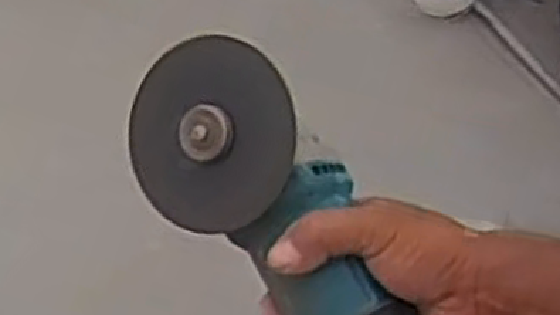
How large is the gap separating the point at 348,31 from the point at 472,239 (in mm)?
796

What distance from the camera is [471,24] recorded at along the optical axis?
4.399 ft

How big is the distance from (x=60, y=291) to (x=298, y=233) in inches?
25.20

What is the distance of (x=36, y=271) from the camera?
1154 millimetres

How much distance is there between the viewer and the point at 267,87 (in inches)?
21.80

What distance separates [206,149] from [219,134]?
0.01 m

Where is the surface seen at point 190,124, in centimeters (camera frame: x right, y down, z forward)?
(-4.7, -1.8, 57.1)

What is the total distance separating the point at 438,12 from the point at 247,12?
24.6 centimetres

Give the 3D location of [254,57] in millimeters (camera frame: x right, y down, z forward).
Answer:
(-13, -52, 558)

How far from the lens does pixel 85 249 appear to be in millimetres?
1158

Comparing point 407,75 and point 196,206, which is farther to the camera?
point 407,75

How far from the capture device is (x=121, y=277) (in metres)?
1.13

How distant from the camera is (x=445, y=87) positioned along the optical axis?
50.85 inches

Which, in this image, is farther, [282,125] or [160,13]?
[160,13]

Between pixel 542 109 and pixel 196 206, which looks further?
pixel 542 109

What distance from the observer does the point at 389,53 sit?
132.3cm

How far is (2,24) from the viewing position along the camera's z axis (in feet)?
4.39

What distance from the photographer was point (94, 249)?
115.6cm

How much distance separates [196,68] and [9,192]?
0.70 m

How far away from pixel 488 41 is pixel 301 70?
0.801 ft

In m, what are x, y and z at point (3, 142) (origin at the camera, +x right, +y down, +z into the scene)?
(-0.320, -0.018, 1.257)
